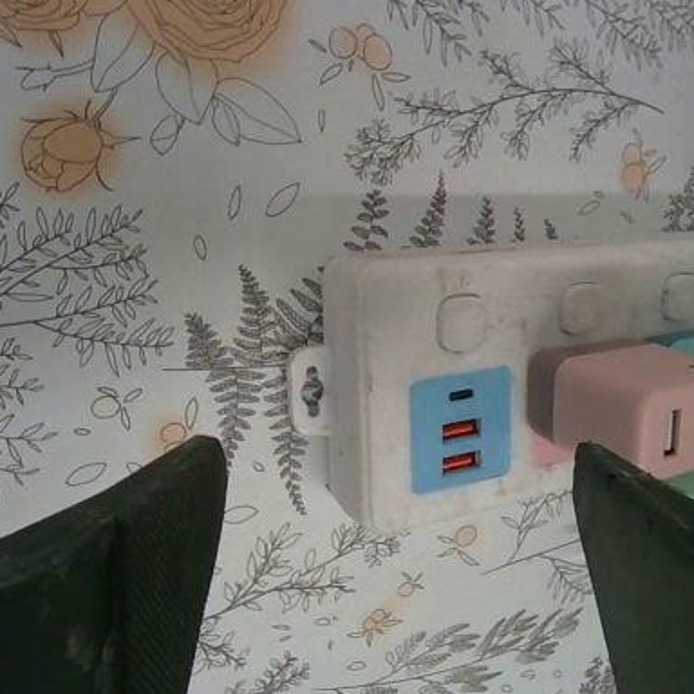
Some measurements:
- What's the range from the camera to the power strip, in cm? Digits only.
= 19.1
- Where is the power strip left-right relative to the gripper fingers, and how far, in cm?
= right: 0.8
